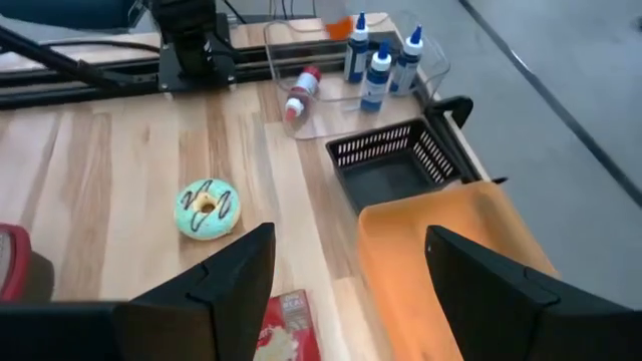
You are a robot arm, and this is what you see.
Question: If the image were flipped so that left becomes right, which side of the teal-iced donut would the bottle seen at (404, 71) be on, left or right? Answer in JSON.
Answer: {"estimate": "left"}

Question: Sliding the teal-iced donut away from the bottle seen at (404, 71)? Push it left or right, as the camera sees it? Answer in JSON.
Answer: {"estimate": "left"}

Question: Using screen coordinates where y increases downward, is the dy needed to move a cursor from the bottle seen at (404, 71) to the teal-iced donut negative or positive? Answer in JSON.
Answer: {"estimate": "positive"}

